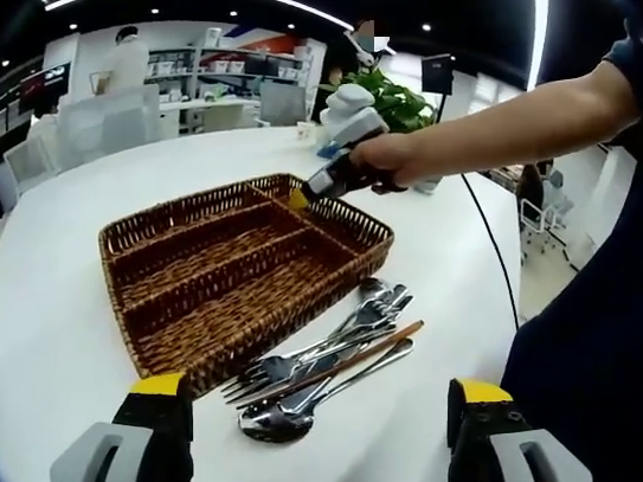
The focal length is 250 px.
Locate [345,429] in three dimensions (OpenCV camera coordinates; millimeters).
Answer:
(20, 156, 165)

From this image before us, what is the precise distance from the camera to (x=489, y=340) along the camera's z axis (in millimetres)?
273

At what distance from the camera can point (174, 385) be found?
0.257 feet

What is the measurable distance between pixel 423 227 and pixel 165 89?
15.257 ft

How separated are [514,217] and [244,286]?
109.3 centimetres

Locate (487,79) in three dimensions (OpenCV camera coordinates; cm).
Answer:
(329.0, -331.8, 341.1)

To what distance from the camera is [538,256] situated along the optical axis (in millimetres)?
2483

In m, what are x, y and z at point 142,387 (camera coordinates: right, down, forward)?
(-0.074, 0.059, 0.070)

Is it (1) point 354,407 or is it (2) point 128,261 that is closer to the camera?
(1) point 354,407

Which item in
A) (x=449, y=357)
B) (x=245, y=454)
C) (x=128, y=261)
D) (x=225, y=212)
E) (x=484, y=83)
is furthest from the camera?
(x=484, y=83)

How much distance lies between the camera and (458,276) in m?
0.389

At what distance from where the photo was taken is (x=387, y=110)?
1.963 ft

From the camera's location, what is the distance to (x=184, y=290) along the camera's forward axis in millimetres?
212

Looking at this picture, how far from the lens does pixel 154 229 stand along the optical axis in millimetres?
307

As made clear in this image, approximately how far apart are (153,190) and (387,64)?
575.7 cm

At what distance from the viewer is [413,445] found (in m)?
0.154

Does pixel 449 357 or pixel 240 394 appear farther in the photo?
pixel 449 357

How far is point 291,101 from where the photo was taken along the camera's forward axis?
6.662ft

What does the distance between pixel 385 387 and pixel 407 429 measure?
0.161 feet

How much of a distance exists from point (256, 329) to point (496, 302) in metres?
0.393

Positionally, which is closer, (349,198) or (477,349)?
(477,349)

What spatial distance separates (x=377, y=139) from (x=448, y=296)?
0.248m

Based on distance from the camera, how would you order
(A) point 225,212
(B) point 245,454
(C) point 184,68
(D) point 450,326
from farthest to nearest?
(C) point 184,68 → (A) point 225,212 → (D) point 450,326 → (B) point 245,454
